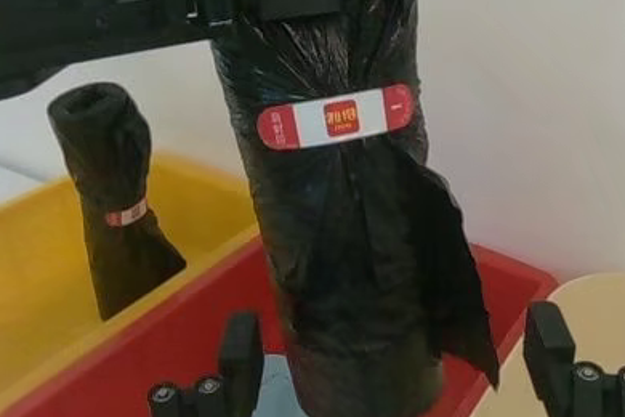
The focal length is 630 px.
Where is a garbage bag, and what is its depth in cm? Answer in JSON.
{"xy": [100, 127], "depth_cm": 34.7}
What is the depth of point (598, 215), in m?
0.361
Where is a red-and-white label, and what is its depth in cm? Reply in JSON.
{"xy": [374, 111], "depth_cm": 15.3}
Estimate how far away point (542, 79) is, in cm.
34.3
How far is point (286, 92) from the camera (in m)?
0.150
